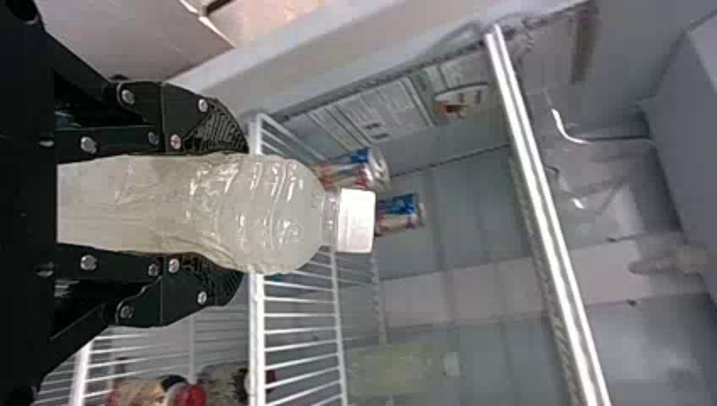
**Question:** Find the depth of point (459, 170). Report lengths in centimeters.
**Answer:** 68.0

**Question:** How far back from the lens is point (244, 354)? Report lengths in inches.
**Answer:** 28.9

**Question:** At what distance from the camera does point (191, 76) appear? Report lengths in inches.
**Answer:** 17.0

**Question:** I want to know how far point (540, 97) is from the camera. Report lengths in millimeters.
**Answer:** 507

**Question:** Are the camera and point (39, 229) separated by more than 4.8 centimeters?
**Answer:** Yes

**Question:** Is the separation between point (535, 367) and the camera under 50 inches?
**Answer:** Yes

